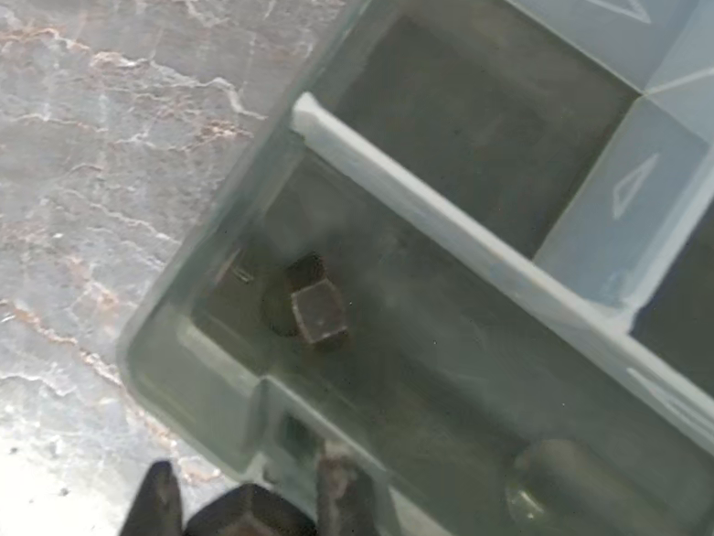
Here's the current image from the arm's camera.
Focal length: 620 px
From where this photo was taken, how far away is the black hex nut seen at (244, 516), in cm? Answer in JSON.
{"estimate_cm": 8}

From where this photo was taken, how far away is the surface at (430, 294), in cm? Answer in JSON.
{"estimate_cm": 18}

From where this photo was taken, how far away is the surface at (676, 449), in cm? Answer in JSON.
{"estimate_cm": 19}

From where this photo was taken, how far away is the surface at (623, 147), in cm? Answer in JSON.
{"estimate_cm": 18}

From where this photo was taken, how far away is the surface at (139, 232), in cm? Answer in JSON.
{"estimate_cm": 17}

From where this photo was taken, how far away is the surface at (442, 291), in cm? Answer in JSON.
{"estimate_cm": 18}

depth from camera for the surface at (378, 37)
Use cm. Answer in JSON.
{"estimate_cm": 18}

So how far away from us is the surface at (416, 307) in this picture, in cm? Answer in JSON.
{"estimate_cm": 18}

